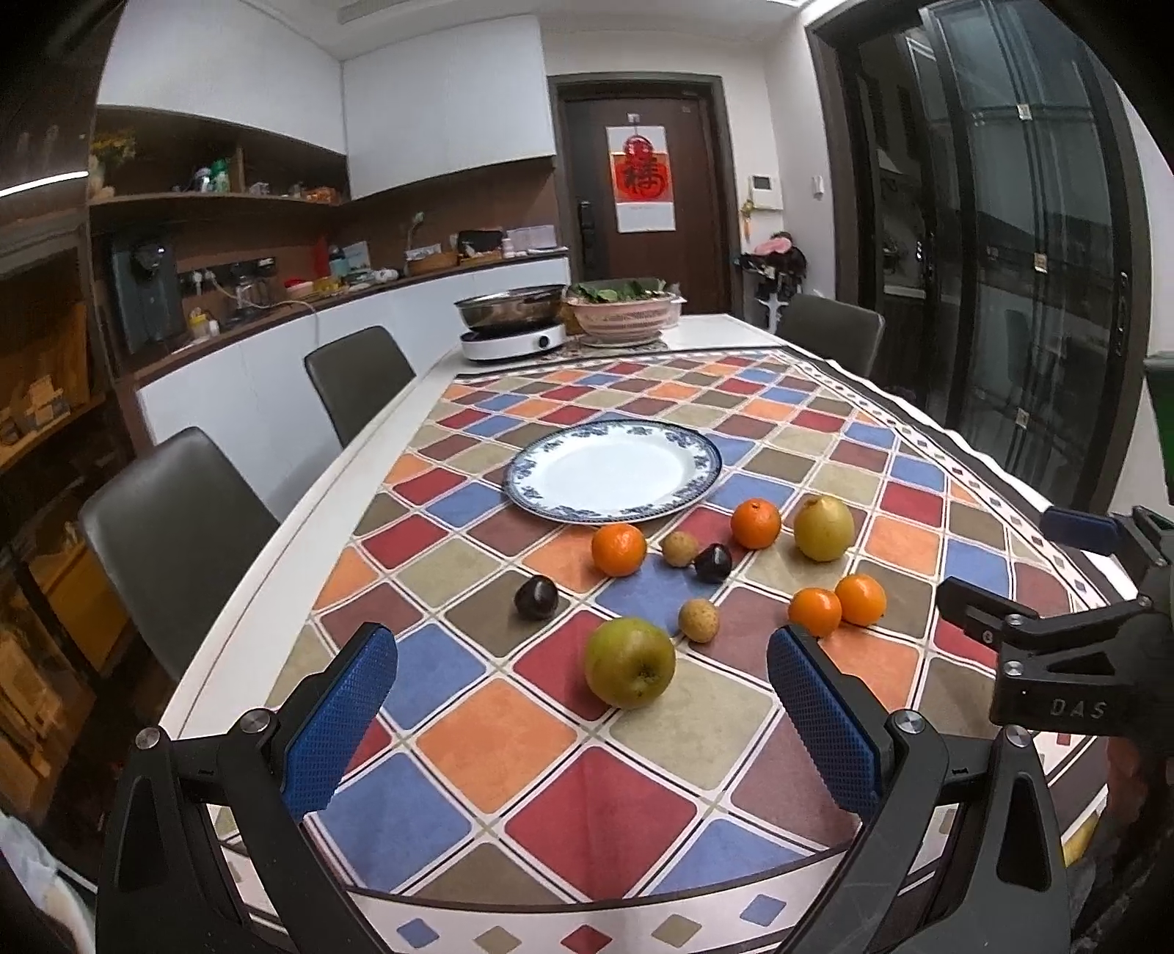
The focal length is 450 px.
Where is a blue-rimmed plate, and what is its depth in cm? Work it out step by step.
Location: (605, 472)
Edges: (505, 480), (720, 463)
Apparent size = sqrt((720 - 505)**2 + (480 - 463)**2) = 216 px
Real size ~ 21.5 cm
Depth = focal length * real size / apparent size = 450 * 21.5 / 216 = 44.8 cm
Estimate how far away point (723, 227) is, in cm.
215.6
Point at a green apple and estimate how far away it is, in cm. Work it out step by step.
Location: (629, 660)
Edges: (583, 663), (675, 663)
Apparent size = 675 - 583 = 92 px
Real size ~ 4.7 cm
Depth = focal length * real size / apparent size = 450 * 4.7 / 92 = 23.0 cm
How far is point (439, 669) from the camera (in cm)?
26.4
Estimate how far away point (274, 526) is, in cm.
76.4
